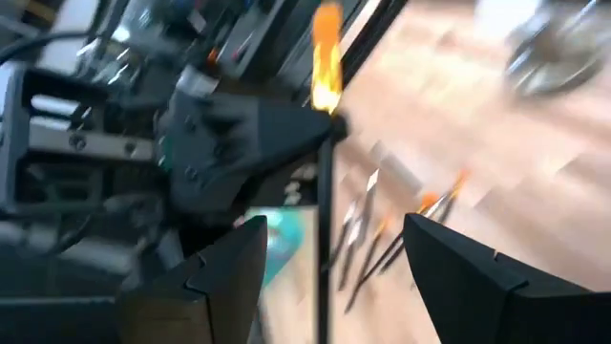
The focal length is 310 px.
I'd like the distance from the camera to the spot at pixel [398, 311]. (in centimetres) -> About 42.0 centimeters
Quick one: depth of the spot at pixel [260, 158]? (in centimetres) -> About 14.3 centimeters
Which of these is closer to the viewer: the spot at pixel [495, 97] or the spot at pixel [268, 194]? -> The spot at pixel [268, 194]
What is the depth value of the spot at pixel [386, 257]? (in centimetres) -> About 47.3 centimeters
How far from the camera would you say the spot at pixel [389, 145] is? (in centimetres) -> About 56.6 centimeters
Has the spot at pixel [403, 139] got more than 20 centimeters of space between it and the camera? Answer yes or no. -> Yes
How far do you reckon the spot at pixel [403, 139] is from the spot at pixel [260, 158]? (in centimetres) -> About 44.5 centimeters
